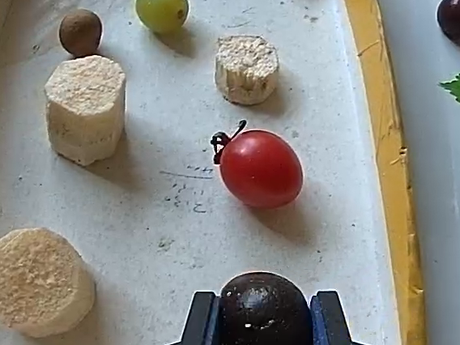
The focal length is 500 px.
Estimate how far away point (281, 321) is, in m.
0.11
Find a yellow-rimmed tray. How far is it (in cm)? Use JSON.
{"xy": [390, 101], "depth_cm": 19.8}
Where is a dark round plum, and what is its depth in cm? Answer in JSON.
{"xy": [267, 325], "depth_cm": 11.0}
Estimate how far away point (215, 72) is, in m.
0.24
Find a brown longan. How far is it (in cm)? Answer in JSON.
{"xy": [79, 31], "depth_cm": 21.4}
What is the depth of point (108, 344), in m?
0.18
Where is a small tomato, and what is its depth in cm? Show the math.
Location: (259, 171)
Edge pixels: (238, 126), (280, 207)
Apparent size = √((280 − 238)² + (207 − 126)²) = 91 px
True size ≈ 3.6 cm
Distance = focal length × true size / apparent size = 500 × 3.6 / 91 = 19.8 cm
